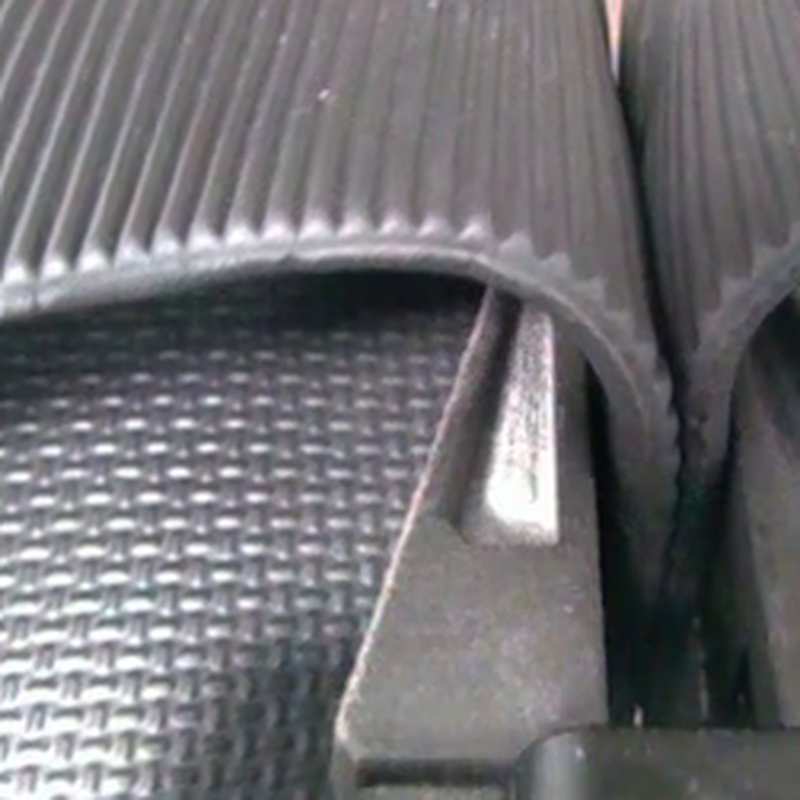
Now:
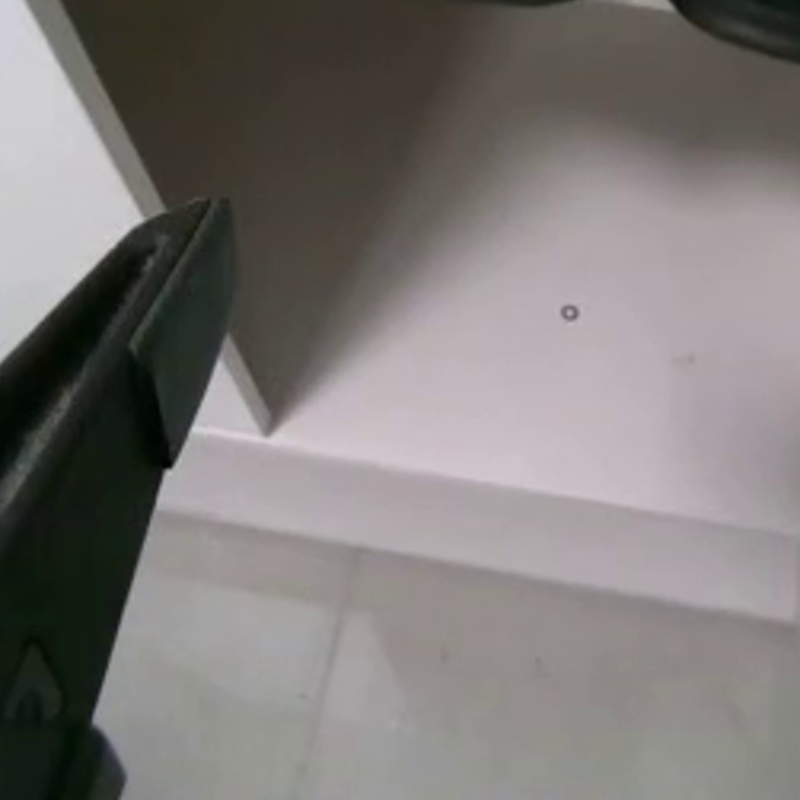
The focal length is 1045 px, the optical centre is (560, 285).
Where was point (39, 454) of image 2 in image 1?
on the gripper
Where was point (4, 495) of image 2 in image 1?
on the gripper
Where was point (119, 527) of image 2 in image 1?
on the gripper
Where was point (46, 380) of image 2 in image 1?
on the gripper
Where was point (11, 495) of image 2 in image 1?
on the gripper
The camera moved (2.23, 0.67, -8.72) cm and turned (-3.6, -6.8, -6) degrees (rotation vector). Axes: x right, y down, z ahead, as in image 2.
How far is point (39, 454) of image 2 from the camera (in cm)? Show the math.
In image 1: it moves with the camera, so can't triangulate
Depth ≈ 8.0 cm
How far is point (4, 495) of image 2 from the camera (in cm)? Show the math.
In image 1: it moves with the camera, so can't triangulate
Depth ≈ 8.0 cm
